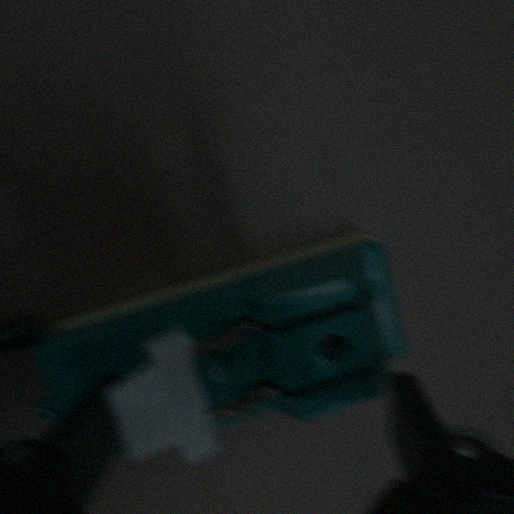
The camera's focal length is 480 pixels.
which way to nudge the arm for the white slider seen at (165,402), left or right left
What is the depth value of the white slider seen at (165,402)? Maybe 13.4 cm.
